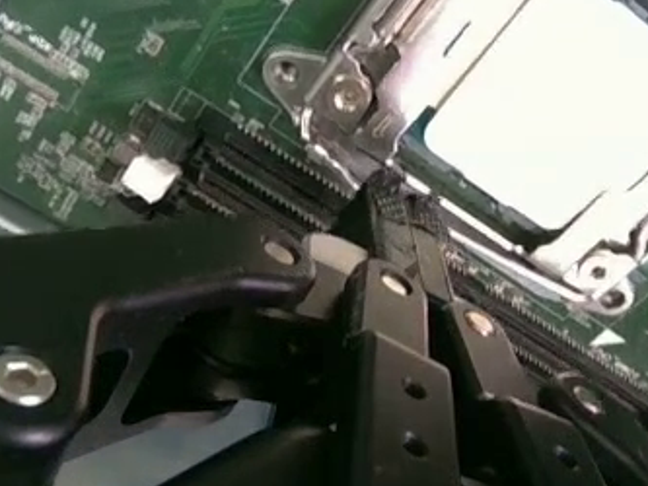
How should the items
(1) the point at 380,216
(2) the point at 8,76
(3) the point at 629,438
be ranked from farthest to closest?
(2) the point at 8,76, (1) the point at 380,216, (3) the point at 629,438

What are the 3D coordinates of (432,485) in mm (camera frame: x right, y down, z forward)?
(11, 24, 77)

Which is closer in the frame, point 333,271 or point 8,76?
point 333,271

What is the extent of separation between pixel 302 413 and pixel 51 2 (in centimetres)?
10.0

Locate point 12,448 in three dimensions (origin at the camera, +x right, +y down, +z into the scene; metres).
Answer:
(-0.026, 0.017, 0.065)

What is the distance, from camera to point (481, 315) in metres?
0.13

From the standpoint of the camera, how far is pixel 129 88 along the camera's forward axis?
0.540 feet

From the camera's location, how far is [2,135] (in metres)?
0.17

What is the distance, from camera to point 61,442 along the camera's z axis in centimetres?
6.8

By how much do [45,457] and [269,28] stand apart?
0.356 feet

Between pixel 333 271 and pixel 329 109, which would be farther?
pixel 329 109

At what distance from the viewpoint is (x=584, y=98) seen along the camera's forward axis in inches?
5.92

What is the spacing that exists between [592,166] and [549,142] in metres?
0.01

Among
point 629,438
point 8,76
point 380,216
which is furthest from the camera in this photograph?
point 8,76

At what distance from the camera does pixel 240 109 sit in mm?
166

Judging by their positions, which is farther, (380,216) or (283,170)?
(283,170)

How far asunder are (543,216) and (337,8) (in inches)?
2.40

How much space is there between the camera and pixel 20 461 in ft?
0.22

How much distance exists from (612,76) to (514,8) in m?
0.02

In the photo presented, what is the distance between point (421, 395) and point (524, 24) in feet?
0.27

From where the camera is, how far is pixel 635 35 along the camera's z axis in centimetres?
14.3

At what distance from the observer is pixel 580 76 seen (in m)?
0.15

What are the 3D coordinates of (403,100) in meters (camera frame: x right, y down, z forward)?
(0.016, -0.028, 0.154)
